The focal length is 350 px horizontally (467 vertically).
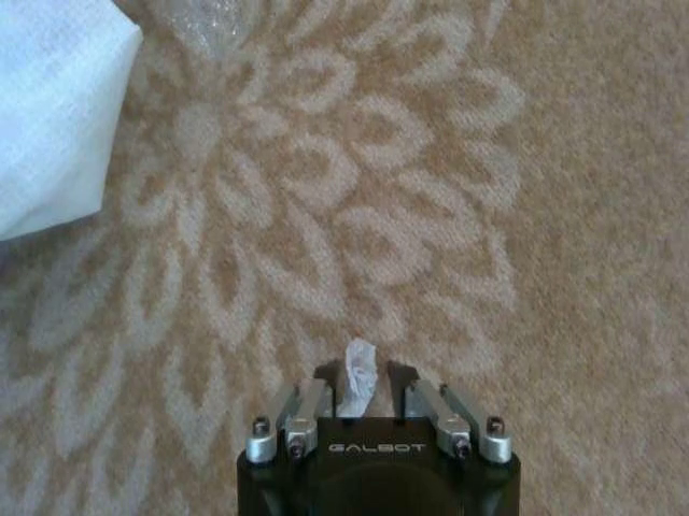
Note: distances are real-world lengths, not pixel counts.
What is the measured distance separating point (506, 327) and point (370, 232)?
0.10 metres

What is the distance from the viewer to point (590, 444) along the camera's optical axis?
21.1 cm

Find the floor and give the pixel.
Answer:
[538,161]

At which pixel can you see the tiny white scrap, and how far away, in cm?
(356, 376), 20.9 cm

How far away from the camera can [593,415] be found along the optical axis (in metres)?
0.21

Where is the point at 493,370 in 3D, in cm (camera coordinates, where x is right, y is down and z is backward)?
(9.2, 5.1, -21.8)

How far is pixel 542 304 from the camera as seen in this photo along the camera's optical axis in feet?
0.73

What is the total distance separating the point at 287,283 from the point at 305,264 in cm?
1.5

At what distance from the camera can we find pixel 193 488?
21.1 cm

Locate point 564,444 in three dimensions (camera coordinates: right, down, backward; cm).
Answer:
(13.2, 8.4, -21.1)

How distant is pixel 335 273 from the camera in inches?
9.13

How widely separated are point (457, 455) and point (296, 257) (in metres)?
0.14

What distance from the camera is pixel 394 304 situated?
8.96 inches

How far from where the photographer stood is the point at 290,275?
0.23 m

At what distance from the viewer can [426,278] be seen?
230 millimetres

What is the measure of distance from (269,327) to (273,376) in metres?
0.02
